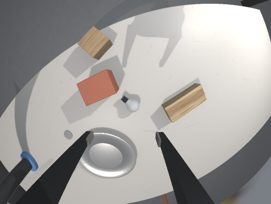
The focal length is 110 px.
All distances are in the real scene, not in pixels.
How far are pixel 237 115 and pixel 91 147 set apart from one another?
454 millimetres

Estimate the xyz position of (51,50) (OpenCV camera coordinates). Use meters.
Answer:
(-0.750, -0.461, 0.747)

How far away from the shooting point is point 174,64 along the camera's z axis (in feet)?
0.727

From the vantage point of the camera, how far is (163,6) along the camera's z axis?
0.712 meters

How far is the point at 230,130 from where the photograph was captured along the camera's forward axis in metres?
0.277

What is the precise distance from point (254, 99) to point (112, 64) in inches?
19.81

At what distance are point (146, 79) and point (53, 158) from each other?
0.369 m

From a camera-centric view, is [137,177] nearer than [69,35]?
Yes

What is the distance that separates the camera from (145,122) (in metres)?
0.249

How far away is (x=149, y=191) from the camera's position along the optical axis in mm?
319

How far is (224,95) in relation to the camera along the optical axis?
0.804ft

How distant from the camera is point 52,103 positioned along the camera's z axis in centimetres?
22.6

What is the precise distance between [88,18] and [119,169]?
1040 mm

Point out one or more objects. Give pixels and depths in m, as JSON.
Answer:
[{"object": "bulb", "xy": [130, 104], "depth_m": 0.213}, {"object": "coin", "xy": [67, 134], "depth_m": 0.245}, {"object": "block", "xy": [98, 87], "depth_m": 0.170}, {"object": "plate", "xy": [108, 157], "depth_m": 0.263}]

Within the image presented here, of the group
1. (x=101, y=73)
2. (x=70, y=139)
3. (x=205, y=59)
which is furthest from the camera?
(x=70, y=139)

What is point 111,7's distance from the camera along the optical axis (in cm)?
69.9

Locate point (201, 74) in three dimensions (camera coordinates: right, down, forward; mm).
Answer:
(153, -63, 229)

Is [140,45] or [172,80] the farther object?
[172,80]
